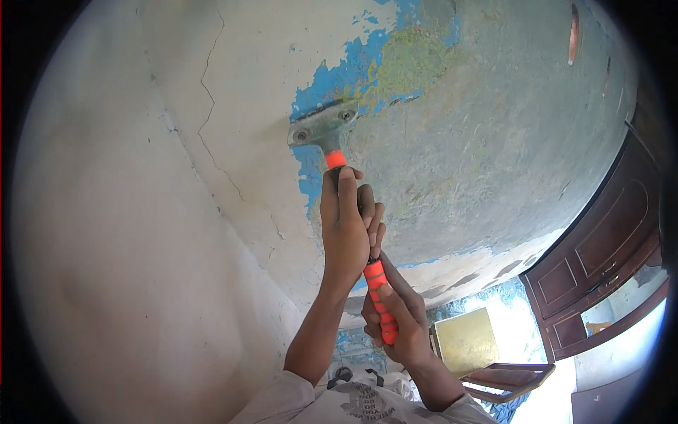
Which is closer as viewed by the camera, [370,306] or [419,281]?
[370,306]

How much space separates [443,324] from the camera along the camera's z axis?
42.56 inches

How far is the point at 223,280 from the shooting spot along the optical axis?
1.172ft

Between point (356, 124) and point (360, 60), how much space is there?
0.098 meters

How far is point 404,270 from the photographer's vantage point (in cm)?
73.5

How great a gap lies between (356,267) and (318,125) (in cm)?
17.2

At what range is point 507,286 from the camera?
1541 mm

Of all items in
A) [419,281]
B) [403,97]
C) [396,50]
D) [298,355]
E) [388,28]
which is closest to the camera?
[388,28]

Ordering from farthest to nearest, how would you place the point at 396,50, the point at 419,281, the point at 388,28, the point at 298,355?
the point at 419,281 → the point at 298,355 → the point at 396,50 → the point at 388,28

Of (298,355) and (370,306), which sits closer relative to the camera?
(370,306)

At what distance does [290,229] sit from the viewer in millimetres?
456

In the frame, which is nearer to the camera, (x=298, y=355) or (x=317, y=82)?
(x=317, y=82)

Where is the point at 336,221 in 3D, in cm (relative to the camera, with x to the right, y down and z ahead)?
(-0.8, 0.2, 22.8)

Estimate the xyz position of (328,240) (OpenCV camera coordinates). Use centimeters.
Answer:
(-1.7, 2.2, 23.6)

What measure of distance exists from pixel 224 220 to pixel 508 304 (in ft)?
7.204

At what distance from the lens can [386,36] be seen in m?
0.194

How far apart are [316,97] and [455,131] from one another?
23.7 centimetres

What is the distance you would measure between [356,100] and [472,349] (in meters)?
1.384

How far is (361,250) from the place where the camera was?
223 millimetres

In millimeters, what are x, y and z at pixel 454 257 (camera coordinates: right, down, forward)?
(416, 140, 736)

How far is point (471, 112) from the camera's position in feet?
0.947

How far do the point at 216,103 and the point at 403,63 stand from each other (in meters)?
0.253

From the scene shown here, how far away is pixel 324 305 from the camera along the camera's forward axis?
0.839 ft
